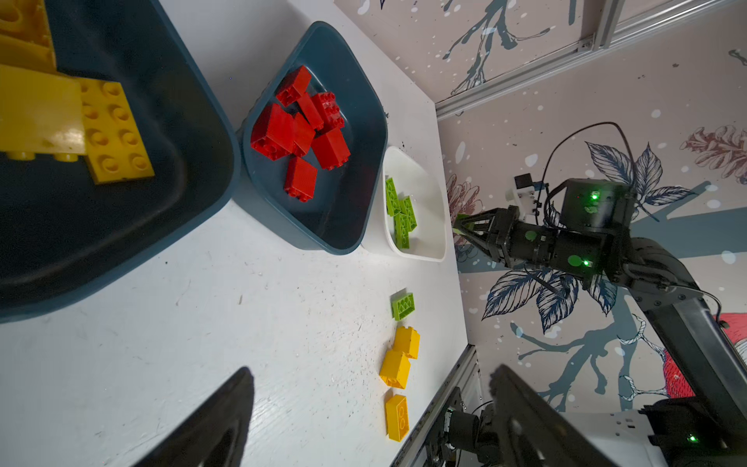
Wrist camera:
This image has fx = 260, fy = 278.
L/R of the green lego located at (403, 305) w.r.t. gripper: right
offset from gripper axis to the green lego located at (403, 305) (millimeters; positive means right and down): [61, 244]
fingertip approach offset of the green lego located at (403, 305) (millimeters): 306
